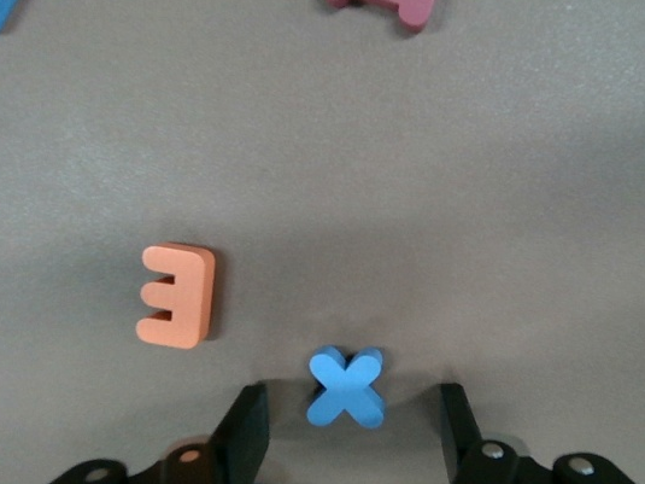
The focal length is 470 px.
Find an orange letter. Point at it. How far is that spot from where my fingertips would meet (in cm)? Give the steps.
Where the fingertips would meet: at (351, 406), depth ≈ 16.4 cm
Orange letter: at (182, 293), depth ≈ 14.3 cm
Forward = object depth - fingertip depth = 14.3 - 16.4 = -2.1 cm
Right of the fingertips ≈ -5.1 cm
Down from the fingertips ≈ -4.2 cm
Distance = √(forward² + right² + down²) = √((-2.1)² + (-5.1)² + (-4.2)²) = 6.9 cm
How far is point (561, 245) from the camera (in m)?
0.14
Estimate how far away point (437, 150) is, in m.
0.14
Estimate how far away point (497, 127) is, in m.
0.14
